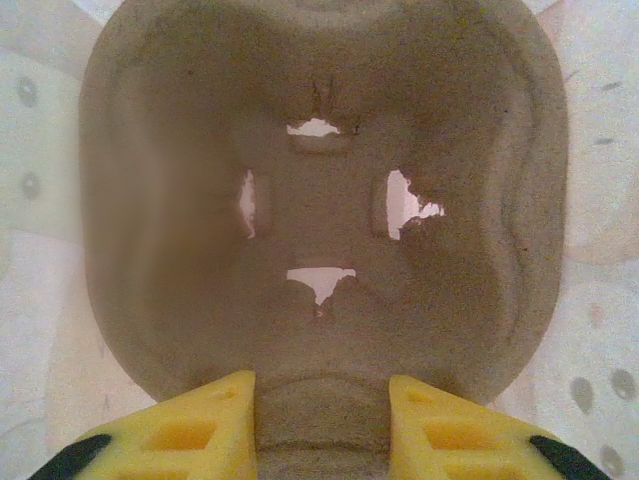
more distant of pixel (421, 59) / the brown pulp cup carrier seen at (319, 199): brown pulp cup carrier seen at (319, 199)
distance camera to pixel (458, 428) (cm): 7.1
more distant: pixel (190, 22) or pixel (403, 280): pixel (403, 280)
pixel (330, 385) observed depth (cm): 8.2
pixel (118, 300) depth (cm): 8.6
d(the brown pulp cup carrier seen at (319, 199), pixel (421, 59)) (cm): 4.7
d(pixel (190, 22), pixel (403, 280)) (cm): 8.4
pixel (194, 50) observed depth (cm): 9.1
